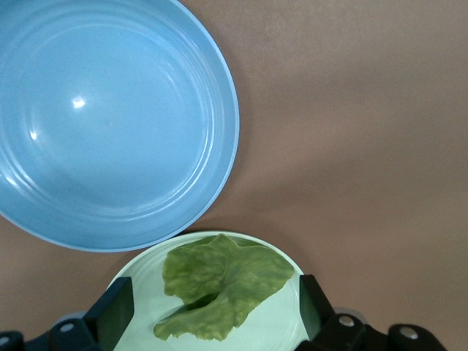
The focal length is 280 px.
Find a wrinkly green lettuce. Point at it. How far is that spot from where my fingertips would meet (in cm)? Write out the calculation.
Where the fingertips would meet: at (217, 279), depth ≈ 16.4 cm
Wrinkly green lettuce: at (221, 277), depth ≈ 25.9 cm
Ahead = object depth - fingertip depth = 25.9 - 16.4 = 9.5 cm
Right of the fingertips ≈ -0.2 cm
Down from the fingertips ≈ 3.3 cm
Straight-line distance = sqrt(ahead^2 + right^2 + down^2) = sqrt(9.5^2 + (-0.2)^2 + 3.3^2) = 10.1 cm
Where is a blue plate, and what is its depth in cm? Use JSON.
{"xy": [119, 110], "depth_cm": 21.9}
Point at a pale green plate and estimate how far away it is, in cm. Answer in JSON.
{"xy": [273, 327], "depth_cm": 27.9}
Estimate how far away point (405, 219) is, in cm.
27.9
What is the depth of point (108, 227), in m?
0.232
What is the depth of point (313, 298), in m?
0.123
